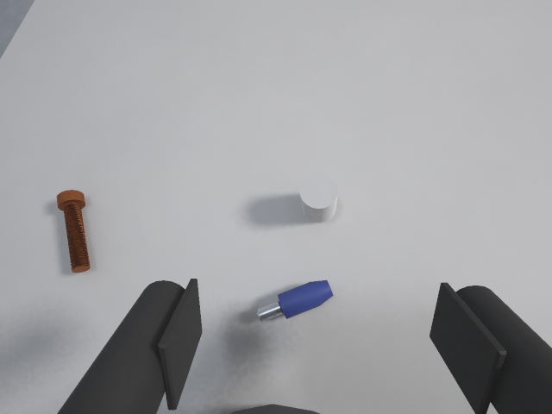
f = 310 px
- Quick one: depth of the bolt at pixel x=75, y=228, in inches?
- 6.2 inches.
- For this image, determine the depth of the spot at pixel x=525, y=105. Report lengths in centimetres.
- 15.7 centimetres.
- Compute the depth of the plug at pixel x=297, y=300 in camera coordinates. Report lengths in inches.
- 5.1 inches.
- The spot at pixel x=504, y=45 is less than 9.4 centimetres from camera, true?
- No.
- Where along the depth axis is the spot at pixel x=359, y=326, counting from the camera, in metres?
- 0.134 metres.
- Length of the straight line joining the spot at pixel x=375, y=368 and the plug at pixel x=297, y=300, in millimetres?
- 41 millimetres.
